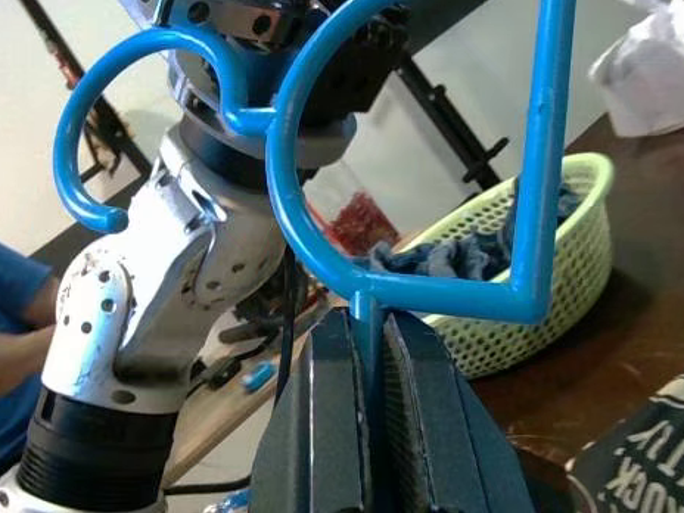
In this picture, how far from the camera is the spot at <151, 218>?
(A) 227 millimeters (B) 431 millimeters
(A)
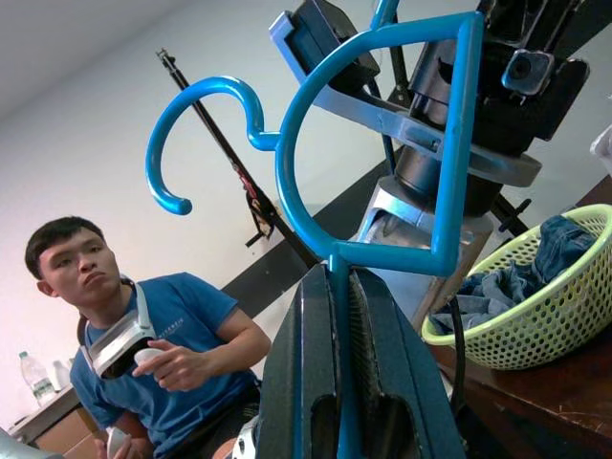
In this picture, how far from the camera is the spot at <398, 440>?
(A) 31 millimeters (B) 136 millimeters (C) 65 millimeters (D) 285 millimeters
(C)
